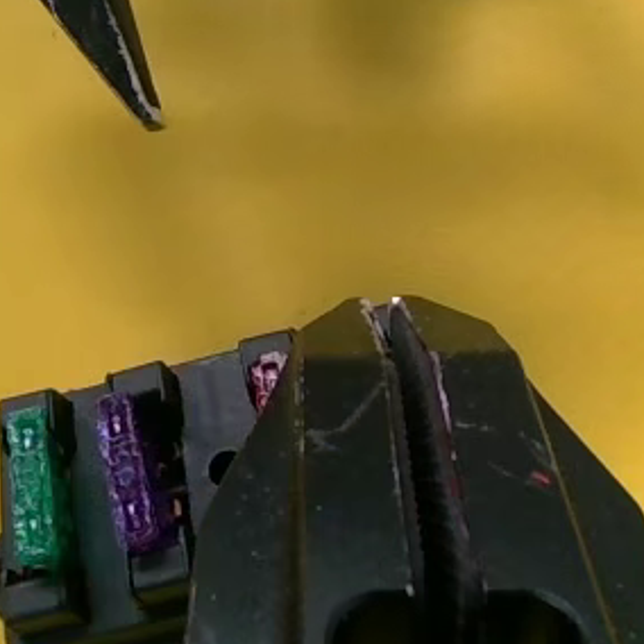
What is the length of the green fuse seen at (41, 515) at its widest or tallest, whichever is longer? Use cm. about 2cm
